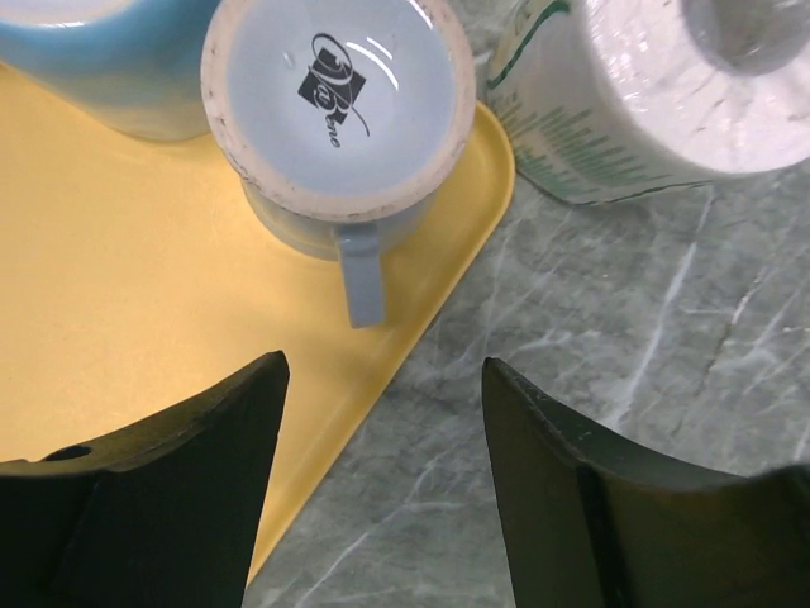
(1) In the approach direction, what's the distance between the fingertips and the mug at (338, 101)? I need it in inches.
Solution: 1.6 in.
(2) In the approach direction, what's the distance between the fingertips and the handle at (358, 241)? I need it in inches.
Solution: 1.0 in.
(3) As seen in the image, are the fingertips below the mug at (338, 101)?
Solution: Yes.
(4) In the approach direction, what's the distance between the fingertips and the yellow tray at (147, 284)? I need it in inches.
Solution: 2.2 in.
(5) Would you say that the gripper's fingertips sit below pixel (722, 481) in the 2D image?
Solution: No.
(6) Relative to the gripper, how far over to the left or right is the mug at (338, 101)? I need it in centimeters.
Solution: Left 1.1 cm.
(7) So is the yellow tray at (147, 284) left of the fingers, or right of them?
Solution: Left.
